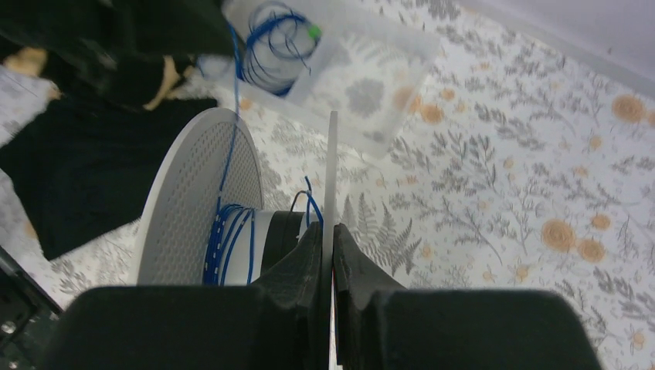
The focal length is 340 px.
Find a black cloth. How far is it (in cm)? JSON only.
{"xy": [80, 161], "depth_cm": 47.7}
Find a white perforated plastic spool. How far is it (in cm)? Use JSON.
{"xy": [178, 216], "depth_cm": 13.8}
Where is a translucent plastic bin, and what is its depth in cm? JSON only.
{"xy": [374, 55], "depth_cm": 50.1}
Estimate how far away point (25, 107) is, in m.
0.547
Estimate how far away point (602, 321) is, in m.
0.387
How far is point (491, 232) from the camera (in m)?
0.424
